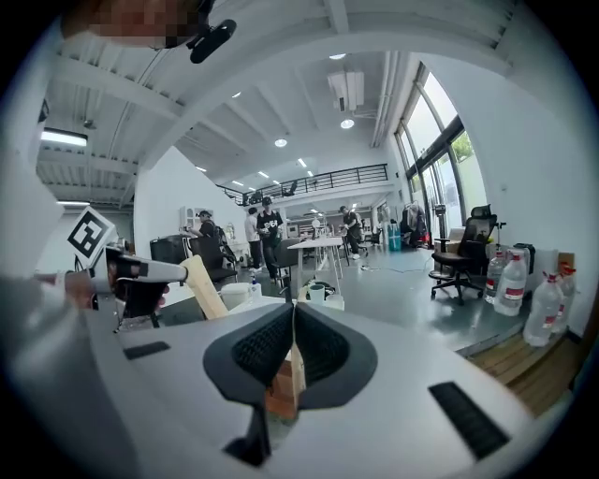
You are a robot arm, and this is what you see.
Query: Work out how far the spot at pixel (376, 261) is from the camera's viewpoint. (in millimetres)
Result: 3121 millimetres
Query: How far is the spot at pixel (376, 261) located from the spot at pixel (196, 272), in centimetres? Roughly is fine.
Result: 361 centimetres
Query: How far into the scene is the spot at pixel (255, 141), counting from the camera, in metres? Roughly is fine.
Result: 6.01 metres
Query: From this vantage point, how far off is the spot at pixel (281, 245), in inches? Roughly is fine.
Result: 76 inches
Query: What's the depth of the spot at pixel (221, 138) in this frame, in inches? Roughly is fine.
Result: 208 inches
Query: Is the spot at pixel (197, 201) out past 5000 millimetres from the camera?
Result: No
